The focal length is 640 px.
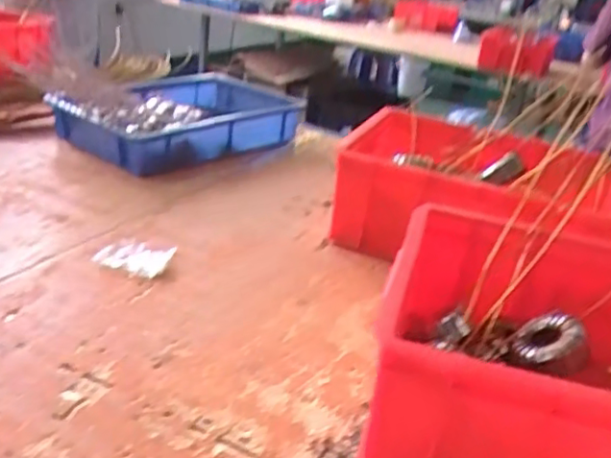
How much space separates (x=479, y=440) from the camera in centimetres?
49.3

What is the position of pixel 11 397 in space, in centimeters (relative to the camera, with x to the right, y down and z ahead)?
(-26.5, 15.2, 57.6)

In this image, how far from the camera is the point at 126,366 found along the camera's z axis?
0.63m

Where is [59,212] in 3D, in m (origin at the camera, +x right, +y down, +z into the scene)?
(-0.359, -0.024, 0.929)

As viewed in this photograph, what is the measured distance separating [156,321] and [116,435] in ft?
0.59

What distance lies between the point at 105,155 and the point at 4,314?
51.4 centimetres

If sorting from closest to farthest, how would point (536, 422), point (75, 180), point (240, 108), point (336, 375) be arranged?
point (536, 422), point (336, 375), point (75, 180), point (240, 108)

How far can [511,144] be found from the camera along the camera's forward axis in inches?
37.74

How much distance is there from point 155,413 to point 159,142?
1.941 ft

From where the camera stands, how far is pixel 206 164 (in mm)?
1150

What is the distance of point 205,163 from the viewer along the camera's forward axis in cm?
115.3

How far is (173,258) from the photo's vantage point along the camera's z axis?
2.705ft

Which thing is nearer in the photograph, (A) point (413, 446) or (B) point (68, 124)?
(A) point (413, 446)

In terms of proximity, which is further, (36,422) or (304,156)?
(304,156)

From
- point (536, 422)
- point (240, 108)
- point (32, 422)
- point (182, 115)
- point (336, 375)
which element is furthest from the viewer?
point (240, 108)

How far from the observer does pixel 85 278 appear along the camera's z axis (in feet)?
2.50

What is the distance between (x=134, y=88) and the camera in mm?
1234

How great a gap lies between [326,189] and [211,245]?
0.29 m

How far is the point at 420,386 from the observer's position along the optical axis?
0.48m

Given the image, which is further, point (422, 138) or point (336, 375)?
point (422, 138)

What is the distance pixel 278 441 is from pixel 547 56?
7.555 feet

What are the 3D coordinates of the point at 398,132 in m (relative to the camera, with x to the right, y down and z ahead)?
(0.152, -0.159, 1.039)

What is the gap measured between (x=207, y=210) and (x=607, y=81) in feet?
5.68
